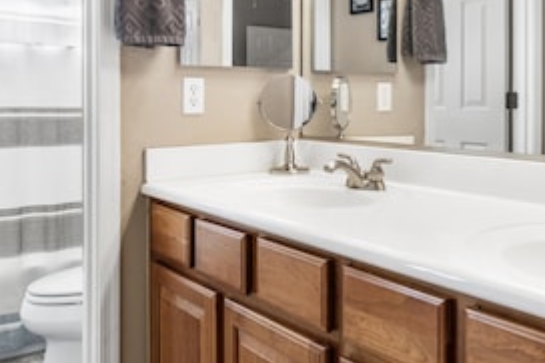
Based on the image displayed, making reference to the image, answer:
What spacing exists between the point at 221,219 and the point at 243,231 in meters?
0.10

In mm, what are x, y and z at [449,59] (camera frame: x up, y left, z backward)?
(348, -506, -1718)

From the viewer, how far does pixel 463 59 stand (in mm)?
1667

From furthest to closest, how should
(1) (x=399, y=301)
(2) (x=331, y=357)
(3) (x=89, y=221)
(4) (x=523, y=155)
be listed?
(3) (x=89, y=221) > (4) (x=523, y=155) > (2) (x=331, y=357) > (1) (x=399, y=301)

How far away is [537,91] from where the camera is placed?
145 cm

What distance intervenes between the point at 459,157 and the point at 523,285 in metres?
0.86

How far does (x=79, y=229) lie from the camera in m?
3.08

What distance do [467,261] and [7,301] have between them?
2.42 m

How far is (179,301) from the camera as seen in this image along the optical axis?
1.82m

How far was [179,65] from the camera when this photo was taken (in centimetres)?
202

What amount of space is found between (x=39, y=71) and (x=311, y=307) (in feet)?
6.85

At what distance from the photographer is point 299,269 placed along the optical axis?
128 cm

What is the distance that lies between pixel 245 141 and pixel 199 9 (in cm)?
46

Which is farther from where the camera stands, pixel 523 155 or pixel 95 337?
pixel 95 337

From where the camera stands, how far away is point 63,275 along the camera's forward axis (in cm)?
262

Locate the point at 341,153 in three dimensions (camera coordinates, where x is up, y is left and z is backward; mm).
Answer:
(94, -230, -2042)

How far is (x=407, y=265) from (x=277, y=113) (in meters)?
1.27

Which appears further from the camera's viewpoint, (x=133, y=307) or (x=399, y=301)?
(x=133, y=307)

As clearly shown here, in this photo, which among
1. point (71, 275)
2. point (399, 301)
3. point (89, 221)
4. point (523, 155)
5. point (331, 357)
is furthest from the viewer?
point (71, 275)

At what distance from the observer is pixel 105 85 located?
6.20ft

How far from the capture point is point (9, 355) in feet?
9.53

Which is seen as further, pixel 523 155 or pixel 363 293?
pixel 523 155

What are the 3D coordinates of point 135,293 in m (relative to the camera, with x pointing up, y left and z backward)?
(-0.33, 0.39, -2.04)
